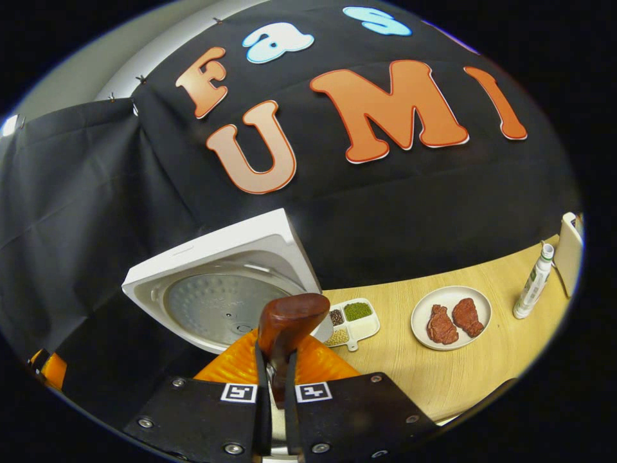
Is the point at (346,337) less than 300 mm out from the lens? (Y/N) N
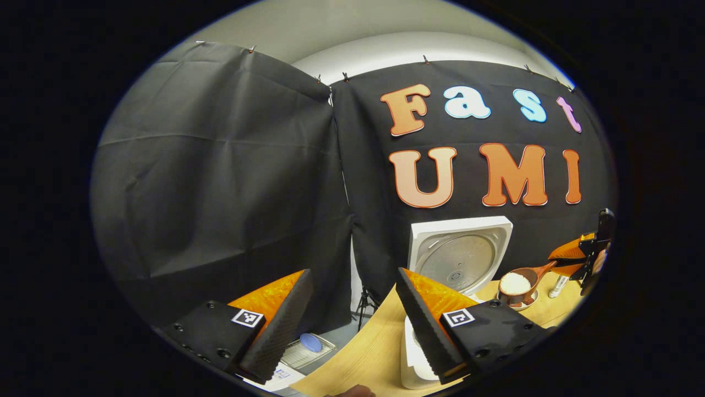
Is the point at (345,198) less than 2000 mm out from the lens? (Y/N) Y
